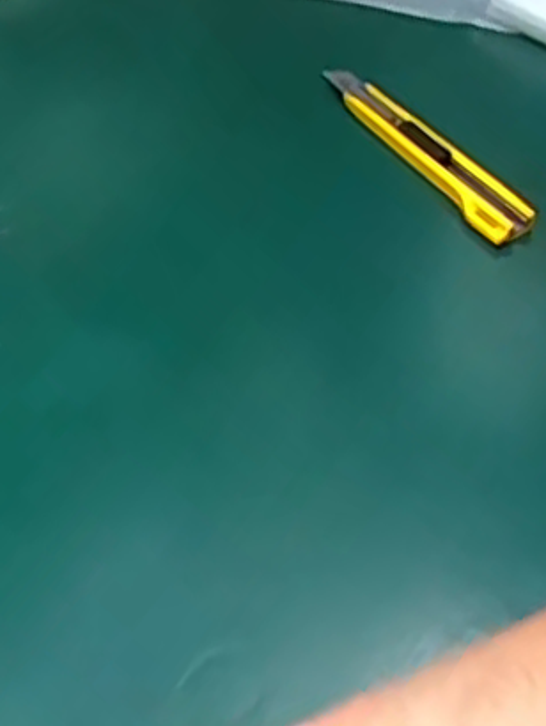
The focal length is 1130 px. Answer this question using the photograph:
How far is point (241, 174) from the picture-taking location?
2.202ft

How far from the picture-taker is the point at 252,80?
0.642 meters

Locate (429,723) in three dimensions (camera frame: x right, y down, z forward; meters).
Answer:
(0.035, 0.078, 0.258)

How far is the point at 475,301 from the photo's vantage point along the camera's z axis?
62.5 cm

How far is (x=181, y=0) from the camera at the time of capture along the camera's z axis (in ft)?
2.107

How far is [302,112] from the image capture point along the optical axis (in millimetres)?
632

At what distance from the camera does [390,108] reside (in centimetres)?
51.6

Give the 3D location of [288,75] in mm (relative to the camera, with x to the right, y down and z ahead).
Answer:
(9, -164, 629)

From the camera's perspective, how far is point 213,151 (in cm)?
67.3

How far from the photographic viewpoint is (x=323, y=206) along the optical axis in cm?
65.4

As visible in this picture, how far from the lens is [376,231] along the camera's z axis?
643 millimetres
